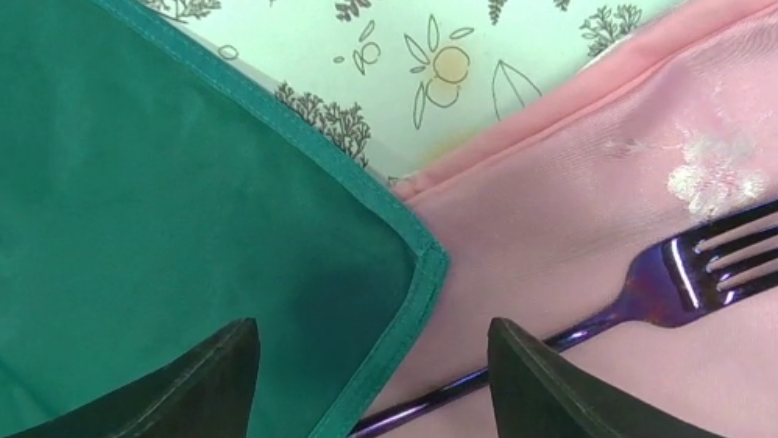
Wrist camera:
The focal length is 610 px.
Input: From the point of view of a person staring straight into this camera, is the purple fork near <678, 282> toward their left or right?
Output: left
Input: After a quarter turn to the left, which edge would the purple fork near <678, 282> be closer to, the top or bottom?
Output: top
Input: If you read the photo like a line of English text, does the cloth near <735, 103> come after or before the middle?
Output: after
